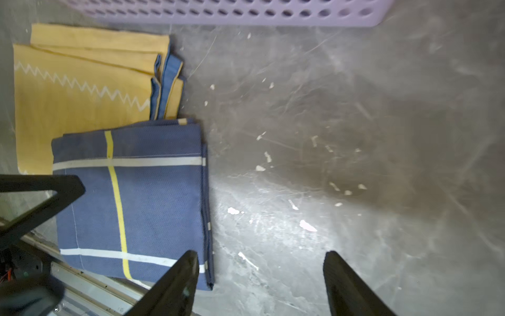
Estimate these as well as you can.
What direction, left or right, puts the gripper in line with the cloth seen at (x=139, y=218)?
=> left
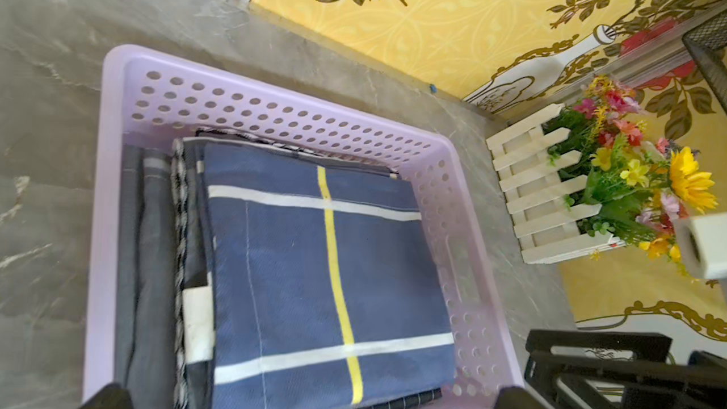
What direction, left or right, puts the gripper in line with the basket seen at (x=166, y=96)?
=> left
